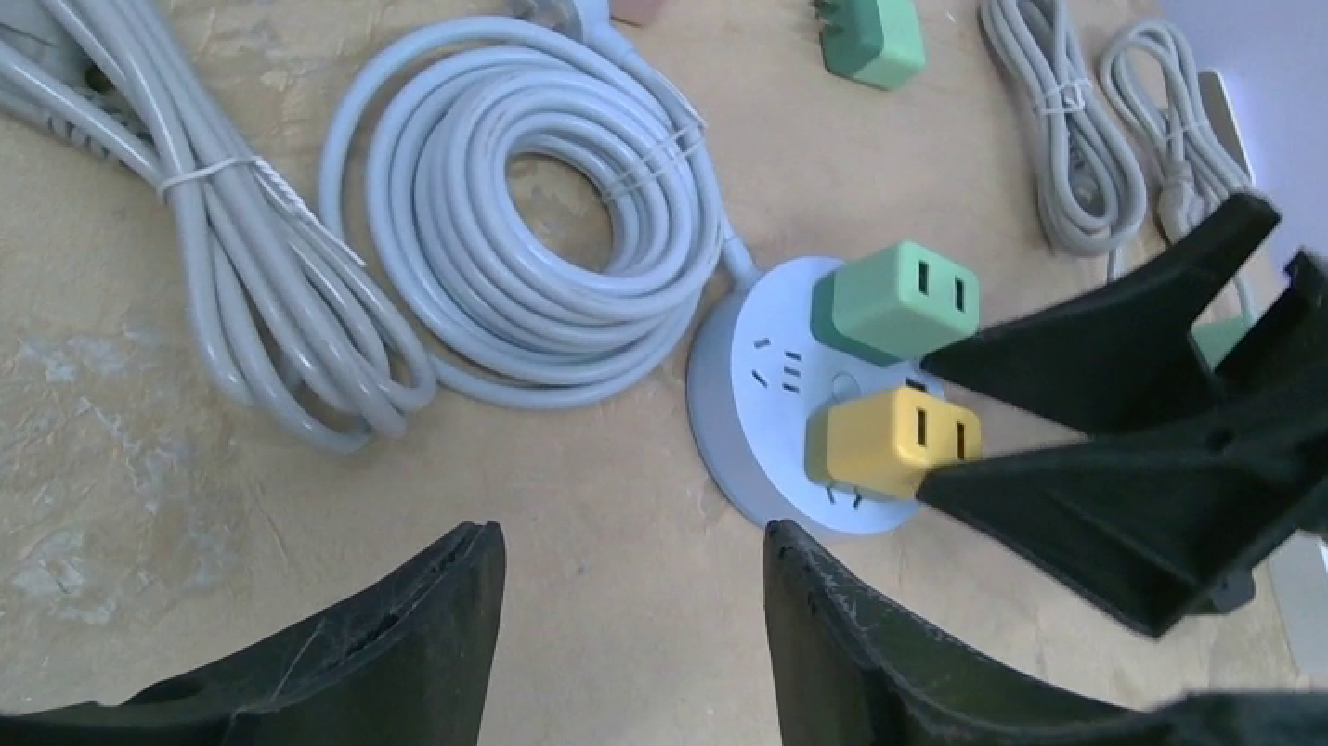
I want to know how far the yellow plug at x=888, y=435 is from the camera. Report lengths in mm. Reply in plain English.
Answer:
Estimated at 249 millimetres.
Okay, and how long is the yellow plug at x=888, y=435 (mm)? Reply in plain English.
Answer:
Approximately 57 millimetres.
